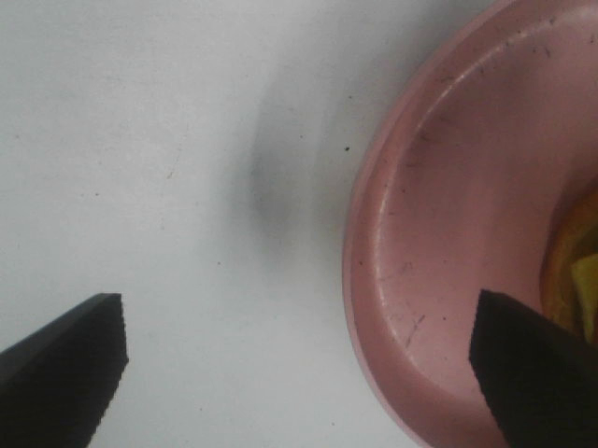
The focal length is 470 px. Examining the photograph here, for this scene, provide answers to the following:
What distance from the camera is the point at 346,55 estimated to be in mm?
184

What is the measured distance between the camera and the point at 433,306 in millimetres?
207

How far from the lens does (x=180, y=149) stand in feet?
0.620

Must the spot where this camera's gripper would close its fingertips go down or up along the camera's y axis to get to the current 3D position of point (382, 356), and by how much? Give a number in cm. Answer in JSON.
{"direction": "down", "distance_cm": 3.4}

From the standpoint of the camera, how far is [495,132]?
0.184 meters

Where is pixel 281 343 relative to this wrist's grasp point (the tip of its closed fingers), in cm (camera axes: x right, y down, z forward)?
(-0.8, 3.2, 9.2)

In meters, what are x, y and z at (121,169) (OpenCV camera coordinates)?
(-0.071, -0.015, 0.189)

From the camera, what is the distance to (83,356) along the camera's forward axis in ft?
0.323

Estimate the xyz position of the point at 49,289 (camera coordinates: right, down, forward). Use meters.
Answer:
(-0.105, 0.036, 0.200)

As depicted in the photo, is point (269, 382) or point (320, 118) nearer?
point (320, 118)

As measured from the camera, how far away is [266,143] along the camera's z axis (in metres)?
0.190

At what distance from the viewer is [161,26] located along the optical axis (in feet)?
0.584

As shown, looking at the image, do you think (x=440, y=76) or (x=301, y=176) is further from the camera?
(x=301, y=176)

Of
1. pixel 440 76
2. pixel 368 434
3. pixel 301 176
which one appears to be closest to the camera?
pixel 440 76

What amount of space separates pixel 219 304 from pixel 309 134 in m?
0.084

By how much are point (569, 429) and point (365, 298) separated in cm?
12.0

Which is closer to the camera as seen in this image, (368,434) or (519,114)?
(519,114)

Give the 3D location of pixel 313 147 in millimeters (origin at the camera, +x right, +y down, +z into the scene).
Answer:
(6, -24, 192)

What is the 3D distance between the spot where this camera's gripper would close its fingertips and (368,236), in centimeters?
8.1

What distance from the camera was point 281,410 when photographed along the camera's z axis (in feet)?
0.725

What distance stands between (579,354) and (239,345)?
15.2 centimetres

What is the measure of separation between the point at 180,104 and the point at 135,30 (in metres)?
0.031

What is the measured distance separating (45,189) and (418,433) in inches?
7.19

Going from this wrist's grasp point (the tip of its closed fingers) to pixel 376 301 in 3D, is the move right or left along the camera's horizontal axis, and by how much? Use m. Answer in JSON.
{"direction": "right", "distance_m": 0.034}

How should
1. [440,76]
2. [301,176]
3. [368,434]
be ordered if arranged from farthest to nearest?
1. [368,434]
2. [301,176]
3. [440,76]

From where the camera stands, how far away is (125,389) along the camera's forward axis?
0.701 feet

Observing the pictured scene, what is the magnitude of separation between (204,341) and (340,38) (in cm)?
14.2
